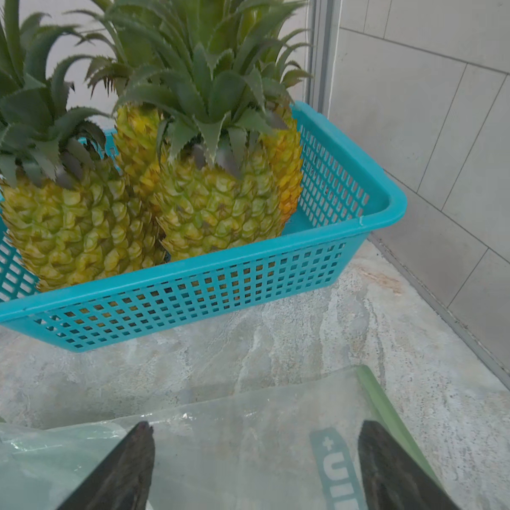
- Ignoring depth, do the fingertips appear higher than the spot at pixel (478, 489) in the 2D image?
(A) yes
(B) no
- (A) yes
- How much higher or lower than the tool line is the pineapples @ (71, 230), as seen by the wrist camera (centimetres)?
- 2.0 cm up
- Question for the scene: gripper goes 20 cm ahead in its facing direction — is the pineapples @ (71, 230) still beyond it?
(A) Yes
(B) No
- (B) No
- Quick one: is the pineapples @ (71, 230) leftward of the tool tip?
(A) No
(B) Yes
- (B) Yes
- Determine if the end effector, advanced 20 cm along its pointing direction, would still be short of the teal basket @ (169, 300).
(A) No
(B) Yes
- (A) No
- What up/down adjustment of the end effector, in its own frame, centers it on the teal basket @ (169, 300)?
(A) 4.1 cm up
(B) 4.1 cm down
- (B) 4.1 cm down
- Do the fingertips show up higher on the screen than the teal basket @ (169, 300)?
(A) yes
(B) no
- (B) no
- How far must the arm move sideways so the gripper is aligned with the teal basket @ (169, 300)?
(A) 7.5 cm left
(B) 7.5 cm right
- (A) 7.5 cm left
